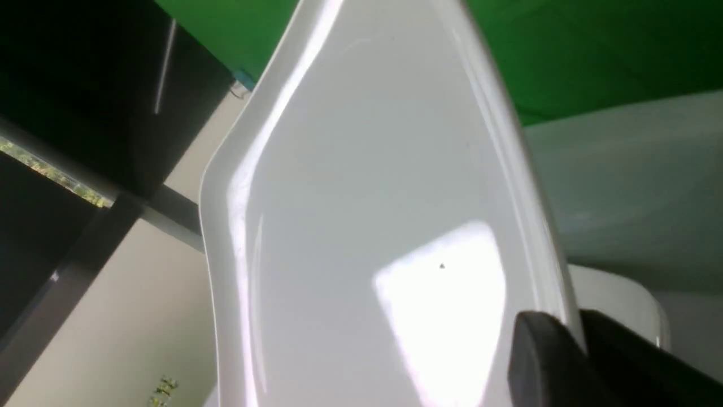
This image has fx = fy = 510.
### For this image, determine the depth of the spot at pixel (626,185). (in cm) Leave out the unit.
29.3

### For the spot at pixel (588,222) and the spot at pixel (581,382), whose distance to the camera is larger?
spot at pixel (588,222)

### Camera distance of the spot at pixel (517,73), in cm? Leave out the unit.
33.3

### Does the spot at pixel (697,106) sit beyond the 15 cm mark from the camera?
Yes.

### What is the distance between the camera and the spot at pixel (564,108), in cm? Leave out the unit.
33.9

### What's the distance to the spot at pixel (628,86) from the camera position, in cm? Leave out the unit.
30.4

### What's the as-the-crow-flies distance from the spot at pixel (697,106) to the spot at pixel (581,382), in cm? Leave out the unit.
23.7

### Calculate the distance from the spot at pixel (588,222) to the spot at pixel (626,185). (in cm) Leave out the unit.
5.2

